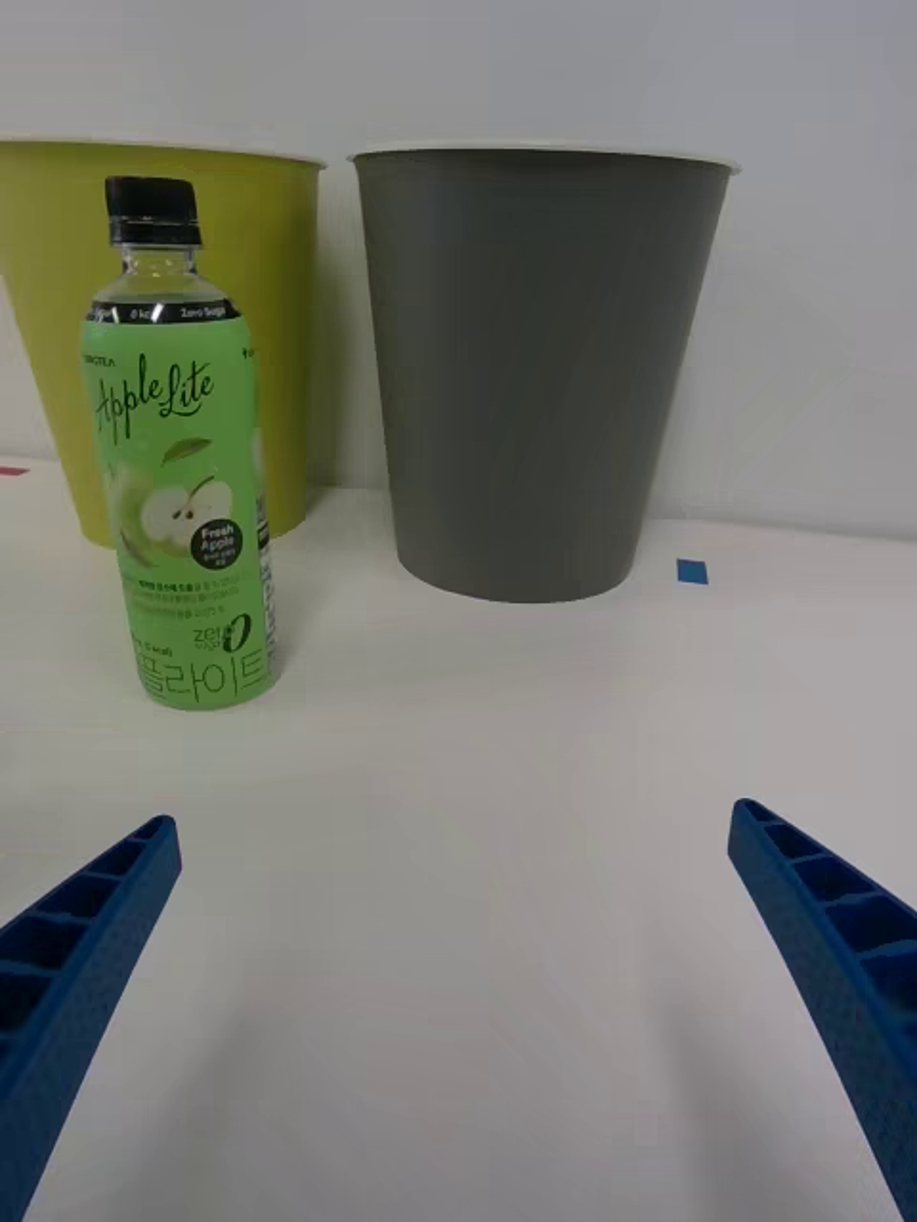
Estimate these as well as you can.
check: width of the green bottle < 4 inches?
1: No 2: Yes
2
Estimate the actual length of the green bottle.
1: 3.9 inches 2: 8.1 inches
2
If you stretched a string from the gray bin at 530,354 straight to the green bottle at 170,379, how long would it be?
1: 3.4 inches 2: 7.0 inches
2
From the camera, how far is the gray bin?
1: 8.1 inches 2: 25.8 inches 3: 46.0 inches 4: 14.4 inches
4
